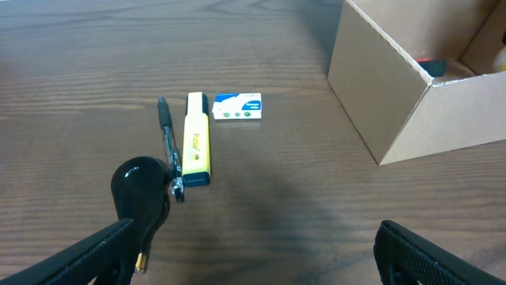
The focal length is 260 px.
After a 230 millimetres push forward along its pointing axis, is the end effector still shy of the dark pen near (175,173)? True or false?
False.
what's the forward distance to the yellow highlighter near (195,142) from the fingertips along the approach axis
Use mm.
~153 millimetres.
What's the left-right separation from the fingertips to the yellow highlighter near (195,142)? Use mm.
57 millimetres left.
Is the dark pen near (175,173) left or right of the gripper, and by how much? Use mm.
72 millimetres left.
